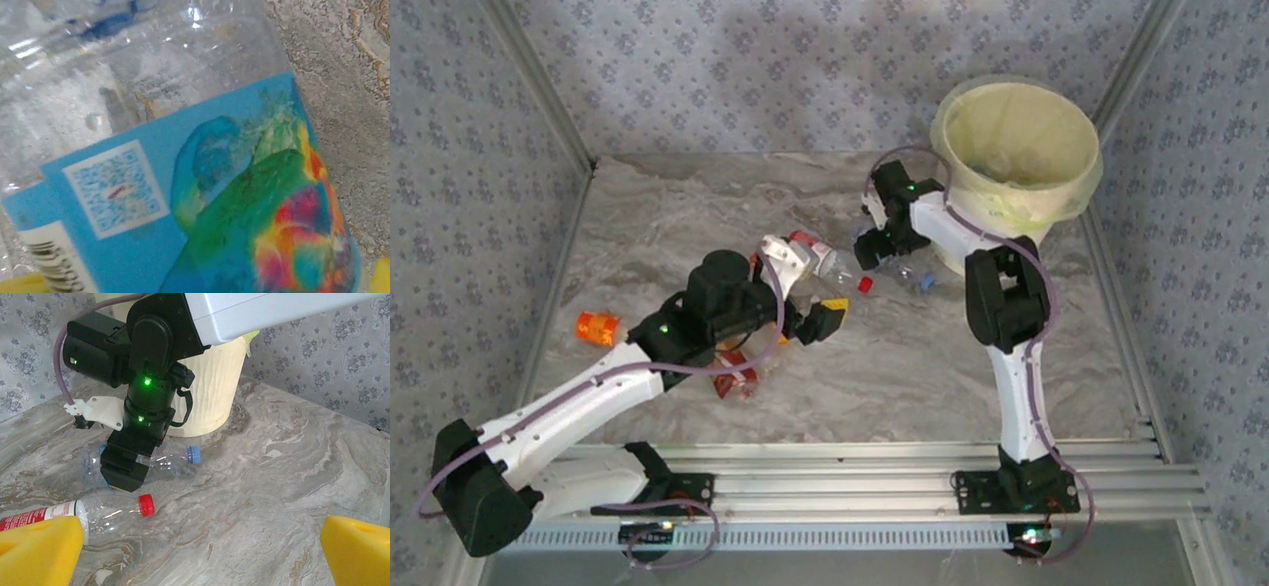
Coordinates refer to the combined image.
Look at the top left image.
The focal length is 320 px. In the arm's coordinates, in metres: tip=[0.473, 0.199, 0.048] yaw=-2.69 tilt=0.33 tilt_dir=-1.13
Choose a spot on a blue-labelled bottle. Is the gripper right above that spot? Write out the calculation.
Blue-labelled bottle: pixel (243, 221)
Spot straight below the gripper: (231, 240)
Offset right in the image: about 0.002 m
Offset up in the image: about 0.030 m
Image right, in the arm's axes = (cos(yaw), sin(yaw)) = (cos(-2.69), sin(-2.69)) = (-0.900, -0.436)
Image up, in the arm's axes = (-sin(yaw), cos(yaw)) = (0.436, -0.900)
Move = offset right * image right + offset up * image up = 0.002 * (-0.900, -0.436) + 0.030 * (0.436, -0.900) = (0.011, -0.028) m
Goal = tip + move = (0.473, 0.199) + (0.011, -0.028) = (0.484, 0.171) m
Length of the move = sqrt(0.011^2 + (-0.028)^2) = 0.030 m
Lined up (within 0.02 m)? 0.030 >= 0.02, so no
